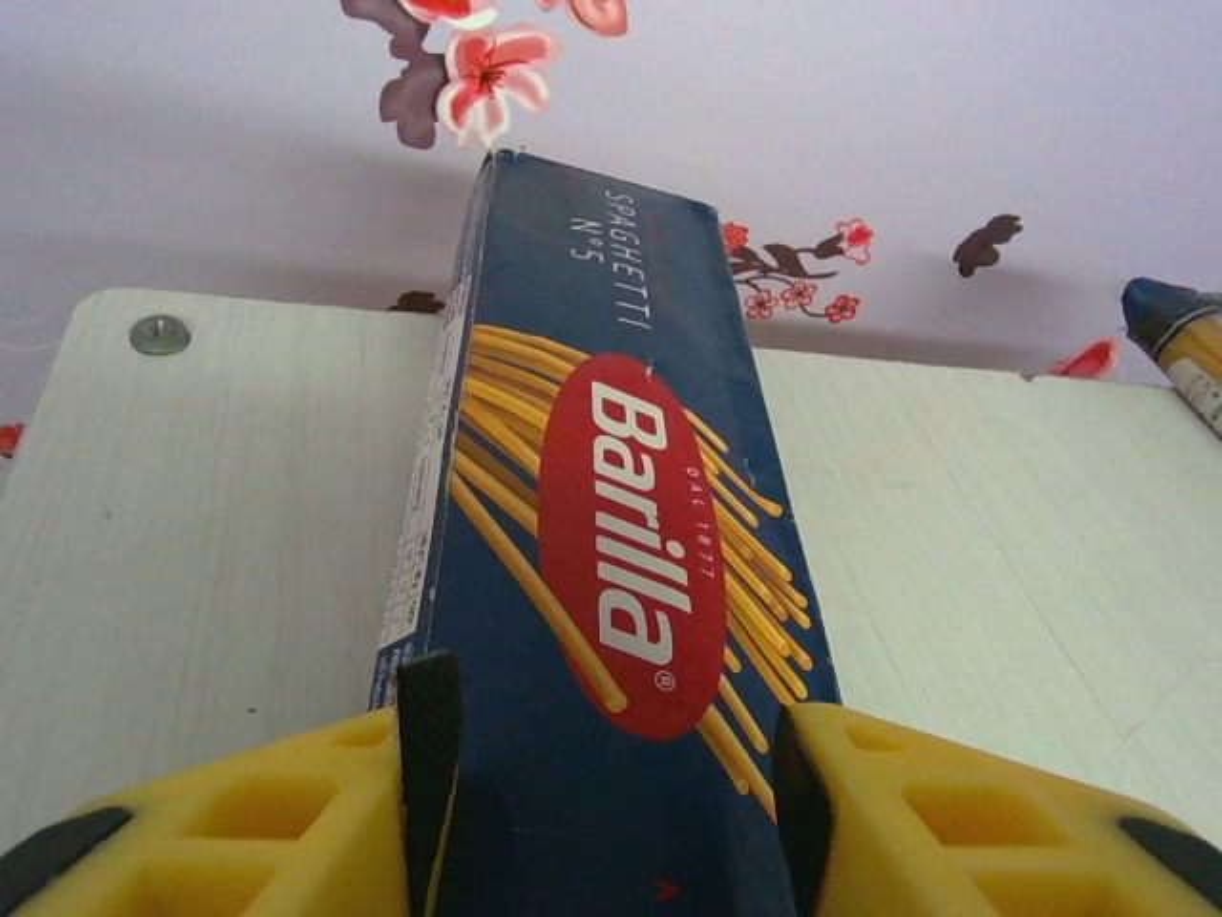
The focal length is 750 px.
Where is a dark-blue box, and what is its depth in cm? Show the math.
Position in the image: (600, 553)
Opposite edges: (407, 519), (813, 594)
Span in pixels = √((813 − 407)² + (594 − 519)²) = 413 px
Actual span ≈ 7.4 cm
Depth = focal length × actual span ÷ span in pixels = 750 × 7.4 ÷ 413 = 13.4 cm
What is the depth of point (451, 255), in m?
0.384
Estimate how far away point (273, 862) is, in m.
0.056
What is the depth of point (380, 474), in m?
0.168
